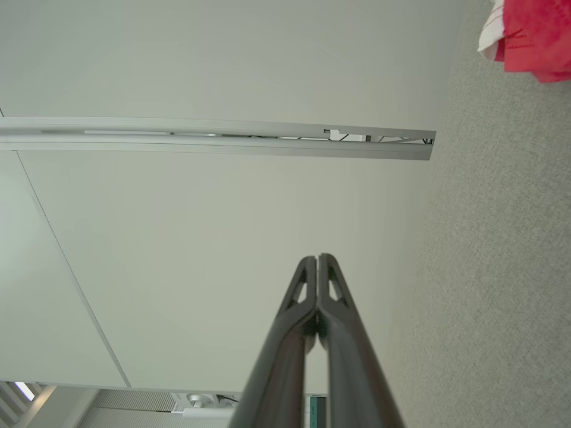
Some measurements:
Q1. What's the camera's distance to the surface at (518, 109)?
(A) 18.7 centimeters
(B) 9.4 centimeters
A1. A

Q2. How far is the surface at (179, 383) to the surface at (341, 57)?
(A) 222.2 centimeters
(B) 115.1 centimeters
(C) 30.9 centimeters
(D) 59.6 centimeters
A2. B

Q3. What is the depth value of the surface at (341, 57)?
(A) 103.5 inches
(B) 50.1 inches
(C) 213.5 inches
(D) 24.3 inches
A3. D

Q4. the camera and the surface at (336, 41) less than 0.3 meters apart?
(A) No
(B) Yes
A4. A

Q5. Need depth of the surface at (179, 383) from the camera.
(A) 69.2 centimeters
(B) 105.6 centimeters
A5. B

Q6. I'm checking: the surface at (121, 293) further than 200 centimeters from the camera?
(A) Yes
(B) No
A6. B

